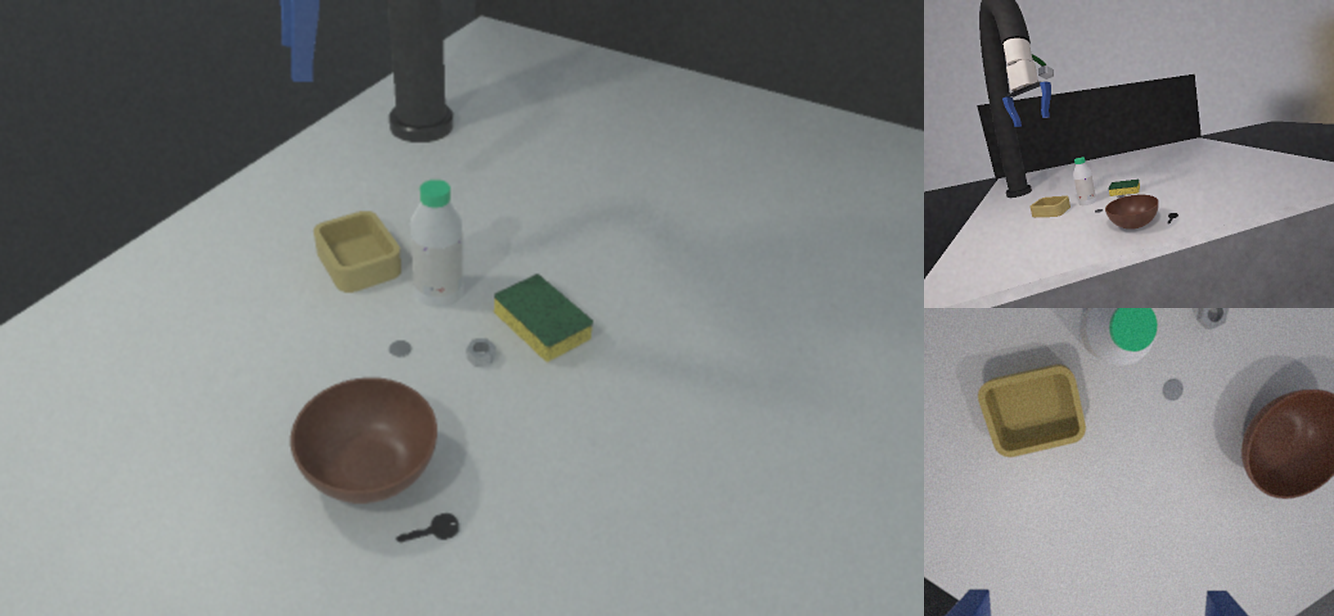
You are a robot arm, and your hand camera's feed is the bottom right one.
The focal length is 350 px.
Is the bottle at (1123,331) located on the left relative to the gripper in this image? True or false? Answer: false
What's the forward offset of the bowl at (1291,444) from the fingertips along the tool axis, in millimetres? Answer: 288 millimetres in the pointing direction.
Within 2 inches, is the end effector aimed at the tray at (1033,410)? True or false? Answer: false
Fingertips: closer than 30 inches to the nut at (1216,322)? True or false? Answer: true
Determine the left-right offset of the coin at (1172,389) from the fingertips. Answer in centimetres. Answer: Roughly 8.1 centimetres right for the coin at (1172,389).
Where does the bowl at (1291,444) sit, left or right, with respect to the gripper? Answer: It's right for the bowl at (1291,444).
